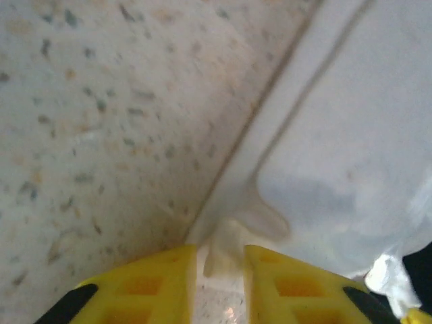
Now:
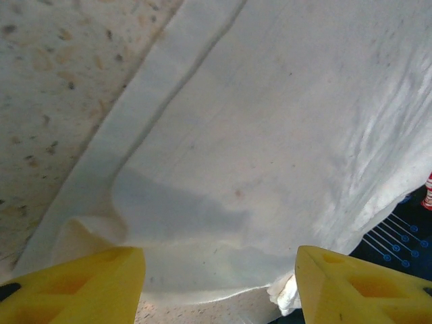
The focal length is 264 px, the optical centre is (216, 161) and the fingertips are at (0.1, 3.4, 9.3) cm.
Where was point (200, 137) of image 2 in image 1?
[326, 123]
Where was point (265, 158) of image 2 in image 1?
[377, 137]
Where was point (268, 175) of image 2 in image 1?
[377, 154]
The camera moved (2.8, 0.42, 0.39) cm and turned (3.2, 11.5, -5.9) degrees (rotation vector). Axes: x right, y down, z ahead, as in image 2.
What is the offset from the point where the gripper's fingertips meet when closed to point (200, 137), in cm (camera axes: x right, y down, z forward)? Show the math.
In image 1: (326, 123)
Lens distortion: small
Without the rotation = (326, 123) rotated by (-3.2, -11.5, 5.9) degrees = (270, 148)
Disparity in x = 270 - 200 = 70 px
Pixels from centre = 270 - 216 = 54 px
Depth = (focal length × move right - pixels from centre × move ahead) / disparity = (264 × 2.8 - 54 × 0.39) / 70 = (739.2 - 21.06) / 70 = 718.14 / 70 = 10.3 cm
Right of the camera = (x - centre x) × depth / focal length = (200 - 216) × 10.3 / 264 = -0.6 cm
Down from the camera = (y - centre y) × depth / focal length = (137 - 161) × 10.3 / 264 = -0.9 cm
Offset = (right, down, depth) - fingertips = (-0.6, -0.9, 10.3) - (0.1, 3.4, 9.3) = (-0.7, -4.3, 1.0) cm
Between the fingers? no
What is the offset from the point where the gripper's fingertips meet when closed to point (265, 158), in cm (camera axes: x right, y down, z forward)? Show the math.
In image 1: (377, 137)
Lens distortion: small
Without the rotation = (377, 137) rotated by (-3.2, -11.5, 5.9) degrees = (312, 166)
Disparity in x = 312 - 265 = 47 px
Pixels from centre = 312 - 216 = 96 px
Depth = (focal length × move right - pixels from centre × move ahead) / disparity = (264 × 2.8 - 96 × 0.39) / 47 = (739.2 - 37.44) / 47 = 701.76 / 47 = 14.9 cm
Right of the camera = (x - centre x) × depth / focal length = (265 - 216) × 14.9 / 264 = 2.8 cm
Down from the camera = (y - centre y) × depth / focal length = (158 - 161) × 14.9 / 264 = -0.2 cm
Offset = (right, down, depth) - fingertips = (2.8, -0.2, 14.9) - (0.1, 3.4, 9.3) = (2.7, -3.6, 5.6) cm
Between the fingers? no
